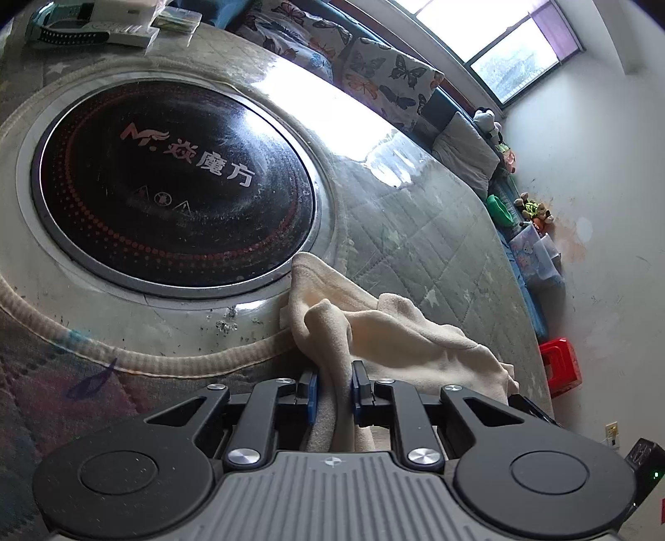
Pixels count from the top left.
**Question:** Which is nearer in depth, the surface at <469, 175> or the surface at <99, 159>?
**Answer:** the surface at <99, 159>

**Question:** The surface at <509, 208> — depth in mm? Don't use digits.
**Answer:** two thousand forty-eight millimetres

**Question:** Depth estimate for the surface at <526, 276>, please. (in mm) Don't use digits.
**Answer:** one thousand seven hundred seventy-one millimetres

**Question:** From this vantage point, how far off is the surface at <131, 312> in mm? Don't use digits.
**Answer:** one hundred twenty-six millimetres

